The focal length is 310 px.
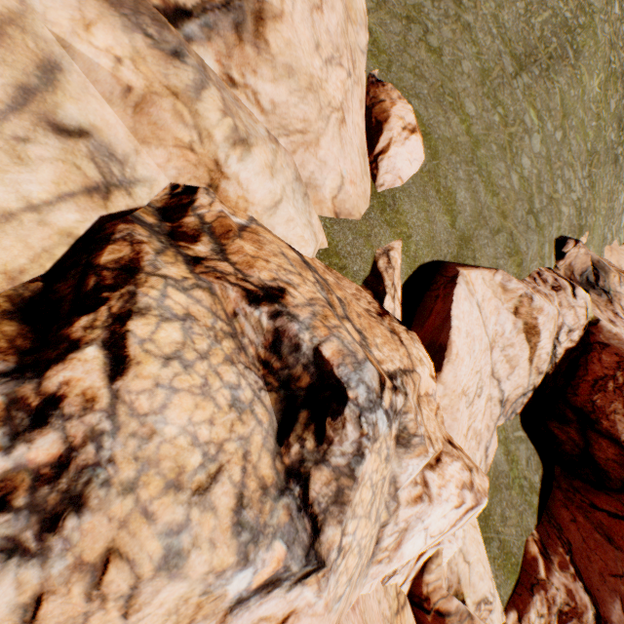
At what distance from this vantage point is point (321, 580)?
9.94 feet

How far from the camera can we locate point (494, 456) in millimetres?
12391

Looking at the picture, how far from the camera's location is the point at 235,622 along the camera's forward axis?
2623 millimetres

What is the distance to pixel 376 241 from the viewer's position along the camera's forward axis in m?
8.94

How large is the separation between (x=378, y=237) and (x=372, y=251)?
53 centimetres

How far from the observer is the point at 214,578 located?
238 cm

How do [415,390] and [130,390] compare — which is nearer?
[130,390]

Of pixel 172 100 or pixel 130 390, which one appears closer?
pixel 130 390

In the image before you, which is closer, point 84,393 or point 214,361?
point 84,393

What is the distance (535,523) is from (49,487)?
54.3ft

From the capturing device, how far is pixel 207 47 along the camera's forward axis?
241 inches

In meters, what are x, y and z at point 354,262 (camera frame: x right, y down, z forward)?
(1.14, -1.33, 8.41)

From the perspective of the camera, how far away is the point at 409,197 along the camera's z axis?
1004cm

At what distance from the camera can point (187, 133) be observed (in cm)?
470

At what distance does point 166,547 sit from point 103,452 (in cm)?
81

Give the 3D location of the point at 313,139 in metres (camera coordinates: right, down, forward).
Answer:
(0.04, -4.18, 7.58)

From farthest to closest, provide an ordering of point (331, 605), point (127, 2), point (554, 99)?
point (554, 99), point (127, 2), point (331, 605)

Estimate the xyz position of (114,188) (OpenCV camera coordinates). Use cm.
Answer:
(-272, -170, 429)

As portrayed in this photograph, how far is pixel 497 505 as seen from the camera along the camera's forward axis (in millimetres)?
11727

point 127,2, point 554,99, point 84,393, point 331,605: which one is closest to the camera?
point 84,393

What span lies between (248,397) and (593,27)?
99.0ft

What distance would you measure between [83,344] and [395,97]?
11.7 meters

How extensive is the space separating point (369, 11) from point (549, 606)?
21.9m
